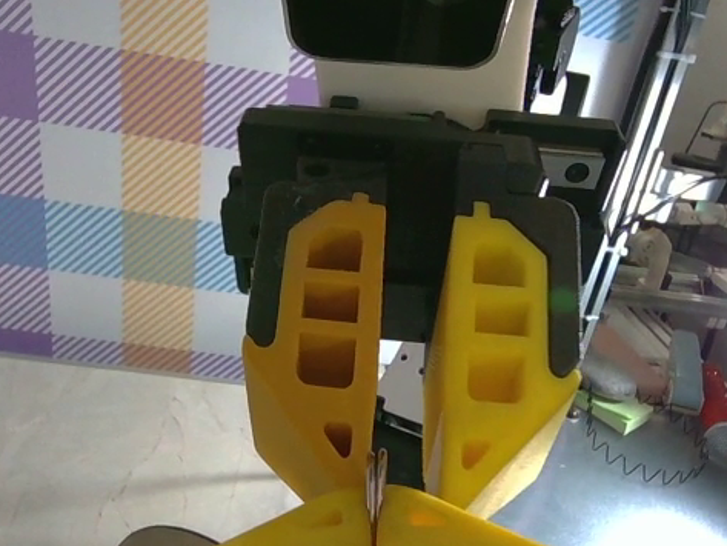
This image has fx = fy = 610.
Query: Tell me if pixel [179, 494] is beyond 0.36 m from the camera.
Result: yes
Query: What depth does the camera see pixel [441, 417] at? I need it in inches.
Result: 4.3 in
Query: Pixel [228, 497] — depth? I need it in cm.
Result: 53.7 cm
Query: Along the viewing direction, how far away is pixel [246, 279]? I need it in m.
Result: 0.182 m
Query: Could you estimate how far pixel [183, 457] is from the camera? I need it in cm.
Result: 57.4 cm
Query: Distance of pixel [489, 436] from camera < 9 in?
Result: yes
